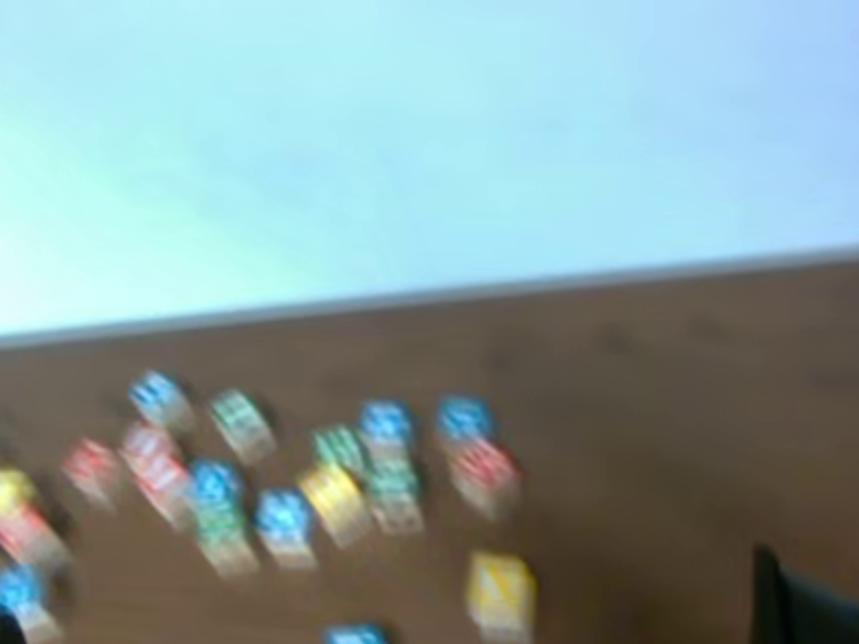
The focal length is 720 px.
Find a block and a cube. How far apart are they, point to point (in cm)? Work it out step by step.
Block: at (282, 508), depth ≈ 48.0 cm
Cube: at (501, 583), depth ≈ 41.7 cm
Offset across the image ≈ 14.0 cm
Depth offset = 48.0 - 41.7 = 6.3 cm
Straight-line distance = √(offset across the image² + depth offset²) = √(14.0² + 6.3²) = 15.4 cm
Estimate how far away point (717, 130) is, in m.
0.528
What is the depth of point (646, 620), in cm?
41.9
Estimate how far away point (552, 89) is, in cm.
51.4
